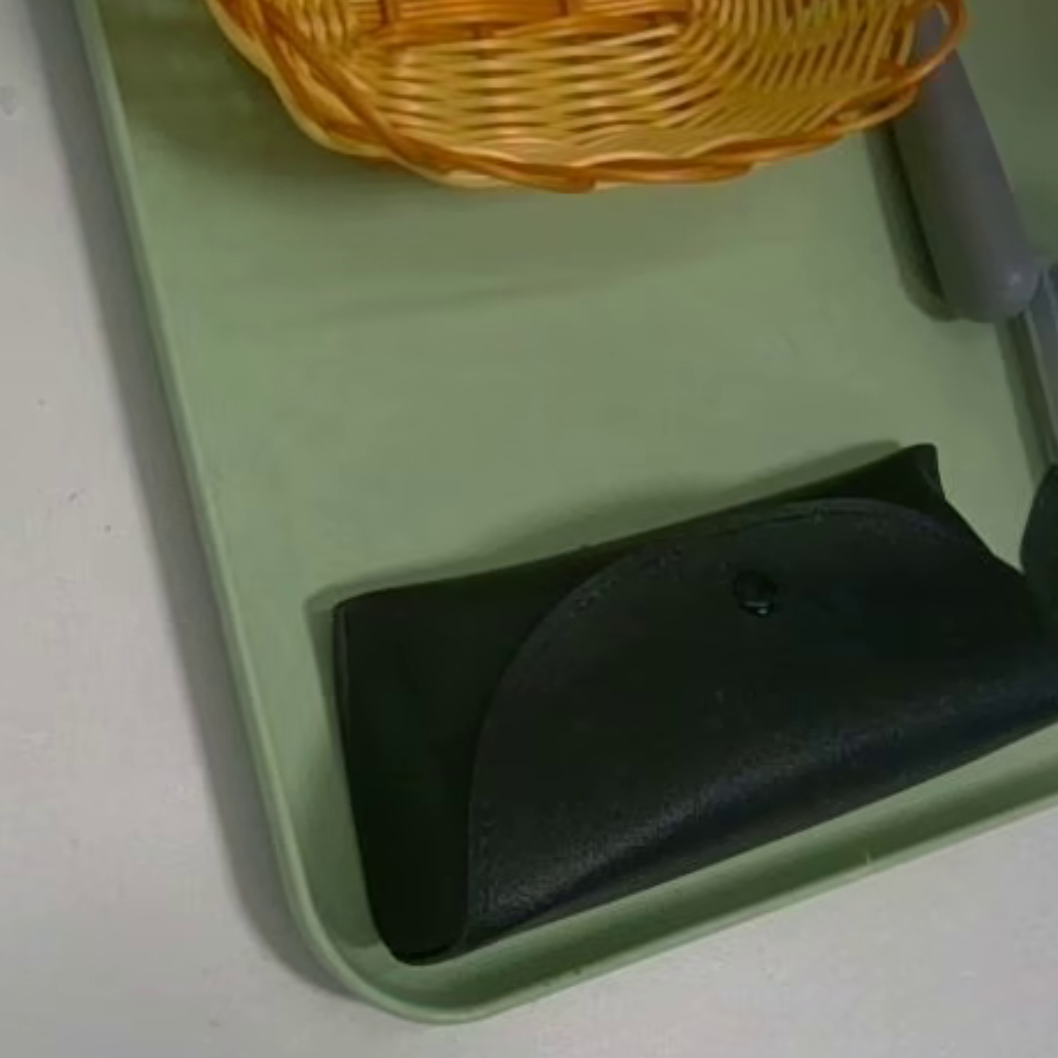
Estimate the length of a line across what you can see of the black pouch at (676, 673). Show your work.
True size ≈ 6.5 cm
Endpoints: (630, 540), (739, 851)
Size in the image = √((739 - 630)² + (851 - 540)²) = 330 px
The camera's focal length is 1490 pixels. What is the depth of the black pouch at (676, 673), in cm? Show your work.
Distance from the camera = focal length × true size / size in the image = 1490 × 6.5 / 330 = 29.3 cm
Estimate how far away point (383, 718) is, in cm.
29.1
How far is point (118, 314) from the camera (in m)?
0.301
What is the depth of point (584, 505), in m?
0.330
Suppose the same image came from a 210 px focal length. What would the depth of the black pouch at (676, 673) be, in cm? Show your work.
Distance from the camera = focal length × true size / size in the image = 210 × 6.5 / 330 = 4.1 cm
